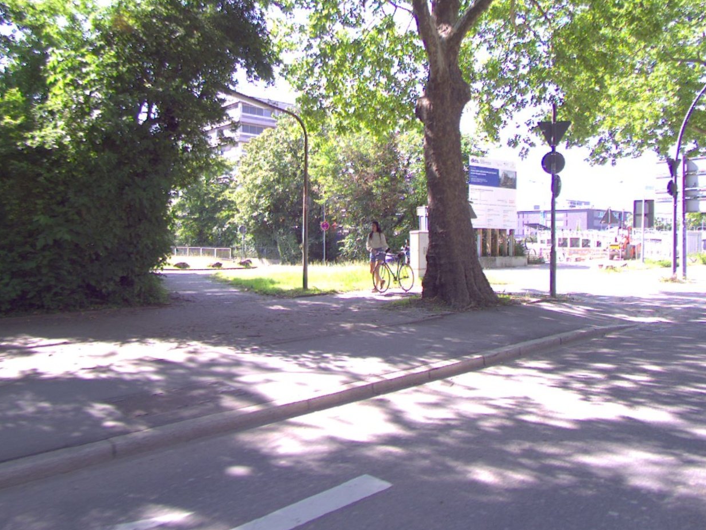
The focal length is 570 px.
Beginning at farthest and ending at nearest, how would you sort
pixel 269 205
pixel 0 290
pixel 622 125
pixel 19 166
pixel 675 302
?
pixel 269 205 → pixel 622 125 → pixel 675 302 → pixel 19 166 → pixel 0 290

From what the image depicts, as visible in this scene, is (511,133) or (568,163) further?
(511,133)

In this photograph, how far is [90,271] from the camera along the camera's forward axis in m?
9.57

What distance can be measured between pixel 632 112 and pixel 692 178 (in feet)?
15.4

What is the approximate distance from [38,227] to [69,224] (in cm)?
51

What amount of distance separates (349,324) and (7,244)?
19.8 ft

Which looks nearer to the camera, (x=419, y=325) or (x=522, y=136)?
(x=419, y=325)

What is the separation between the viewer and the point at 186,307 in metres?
10.5

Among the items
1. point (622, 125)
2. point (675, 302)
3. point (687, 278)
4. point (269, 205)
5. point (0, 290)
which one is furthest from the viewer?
point (269, 205)

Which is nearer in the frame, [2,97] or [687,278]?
[2,97]

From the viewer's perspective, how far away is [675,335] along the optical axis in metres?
10.0

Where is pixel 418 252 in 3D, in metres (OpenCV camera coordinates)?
(1.89, -0.35, 17.30)

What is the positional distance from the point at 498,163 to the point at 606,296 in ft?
72.4

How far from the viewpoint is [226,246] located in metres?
51.3

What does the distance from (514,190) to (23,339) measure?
34.7m

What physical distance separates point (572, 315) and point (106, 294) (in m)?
8.69

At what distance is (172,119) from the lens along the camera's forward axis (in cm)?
1131

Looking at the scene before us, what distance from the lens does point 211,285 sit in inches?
620

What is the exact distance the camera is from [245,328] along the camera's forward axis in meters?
8.43

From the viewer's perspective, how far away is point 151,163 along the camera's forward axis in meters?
10.4

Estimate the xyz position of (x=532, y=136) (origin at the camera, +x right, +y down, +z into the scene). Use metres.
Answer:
(5.98, -4.17, 19.89)

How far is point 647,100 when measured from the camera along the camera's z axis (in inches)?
1047

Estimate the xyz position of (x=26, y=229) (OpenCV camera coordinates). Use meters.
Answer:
(-5.53, -0.56, 9.10)
